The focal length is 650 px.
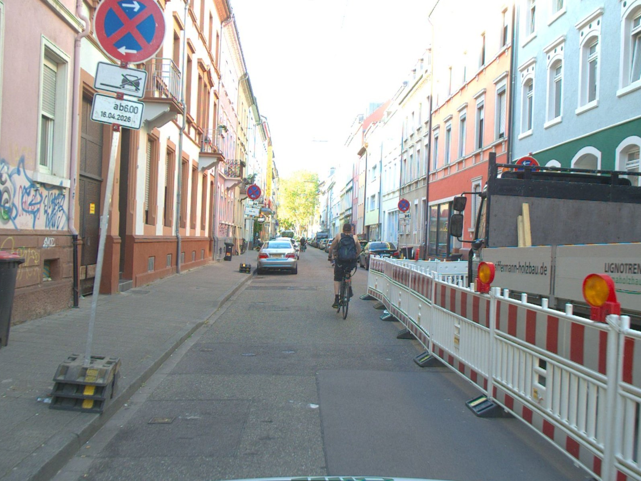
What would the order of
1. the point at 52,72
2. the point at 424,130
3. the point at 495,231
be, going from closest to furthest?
1. the point at 495,231
2. the point at 52,72
3. the point at 424,130

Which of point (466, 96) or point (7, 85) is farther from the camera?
point (466, 96)

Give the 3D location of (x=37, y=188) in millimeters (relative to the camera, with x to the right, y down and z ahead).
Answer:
(-4198, -737, 9497)

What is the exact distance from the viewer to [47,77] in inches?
403

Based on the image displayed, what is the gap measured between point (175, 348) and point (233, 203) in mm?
33939

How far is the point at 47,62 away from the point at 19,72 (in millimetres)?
1432

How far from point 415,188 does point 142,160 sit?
28.6m

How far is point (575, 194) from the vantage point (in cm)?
960

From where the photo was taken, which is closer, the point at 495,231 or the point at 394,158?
the point at 495,231

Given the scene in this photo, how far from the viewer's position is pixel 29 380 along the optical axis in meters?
5.85

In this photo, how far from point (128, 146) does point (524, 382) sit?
1225cm

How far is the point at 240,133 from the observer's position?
45.7m

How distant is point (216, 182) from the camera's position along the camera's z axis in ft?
104

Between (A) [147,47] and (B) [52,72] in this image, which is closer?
(A) [147,47]

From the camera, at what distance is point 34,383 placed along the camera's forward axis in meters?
5.91

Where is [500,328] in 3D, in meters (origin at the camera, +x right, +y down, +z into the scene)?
(1.66, 0.77, 5.99)

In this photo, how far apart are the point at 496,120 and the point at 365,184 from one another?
1692 inches

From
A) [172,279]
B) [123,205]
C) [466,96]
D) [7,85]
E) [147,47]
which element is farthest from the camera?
[466,96]

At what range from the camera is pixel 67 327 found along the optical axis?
29.1 feet

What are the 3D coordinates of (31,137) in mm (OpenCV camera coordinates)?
(-4179, -1421, 9270)

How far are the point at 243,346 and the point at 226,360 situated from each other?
1.03 metres

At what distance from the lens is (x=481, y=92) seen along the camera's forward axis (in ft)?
92.4

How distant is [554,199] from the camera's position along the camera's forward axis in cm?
927
